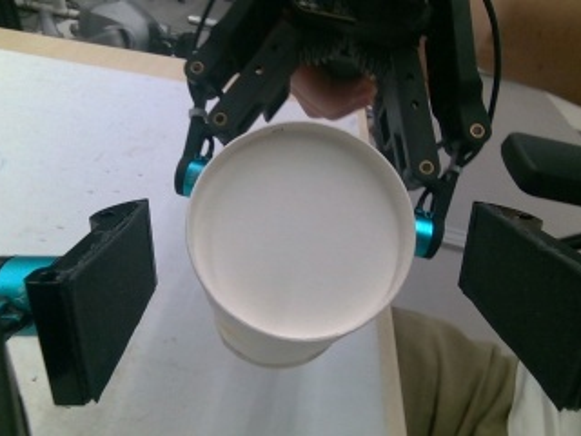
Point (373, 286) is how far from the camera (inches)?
3.9

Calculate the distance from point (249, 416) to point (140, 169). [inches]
8.8

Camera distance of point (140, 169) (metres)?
0.332

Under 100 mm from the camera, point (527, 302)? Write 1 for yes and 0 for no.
1

